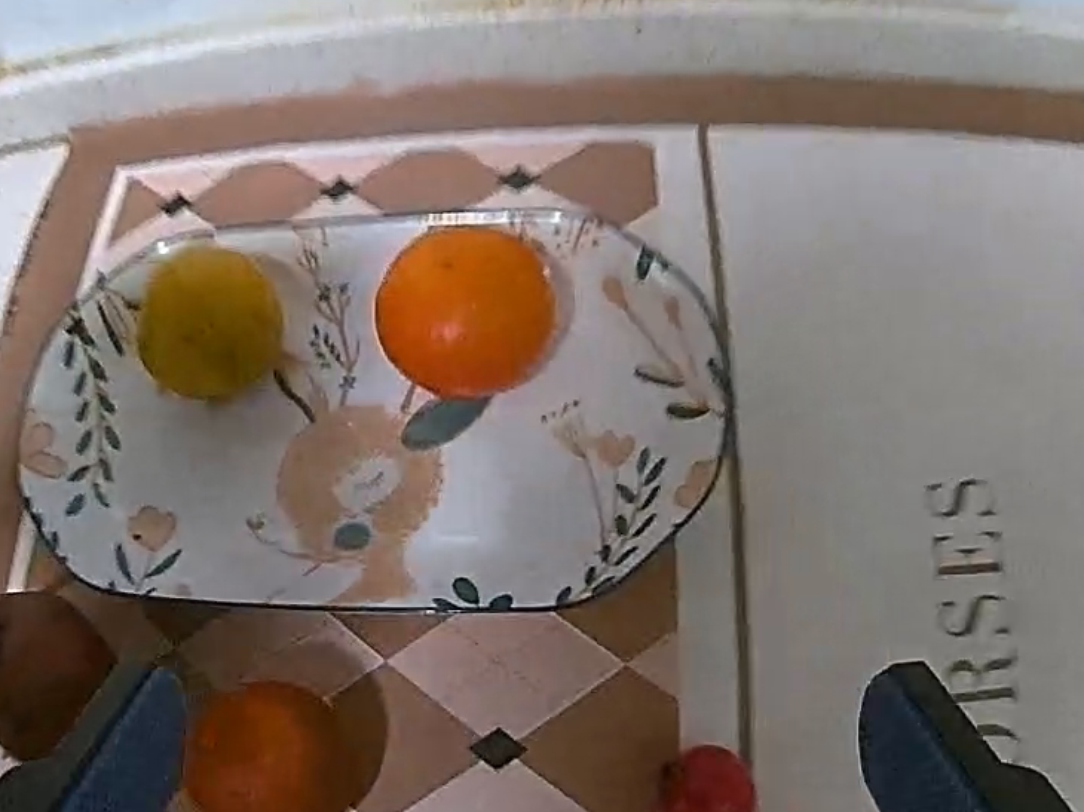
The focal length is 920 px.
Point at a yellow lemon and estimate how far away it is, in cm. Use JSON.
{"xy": [211, 321], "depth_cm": 32.1}
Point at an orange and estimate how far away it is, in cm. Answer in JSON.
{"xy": [465, 309], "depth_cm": 31.1}
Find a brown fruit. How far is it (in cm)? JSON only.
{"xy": [23, 671], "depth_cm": 26.6}
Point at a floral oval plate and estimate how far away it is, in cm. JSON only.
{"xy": [526, 554], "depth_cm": 31.5}
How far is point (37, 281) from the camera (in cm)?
40.8
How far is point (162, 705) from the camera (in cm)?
10.2
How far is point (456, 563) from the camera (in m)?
0.315
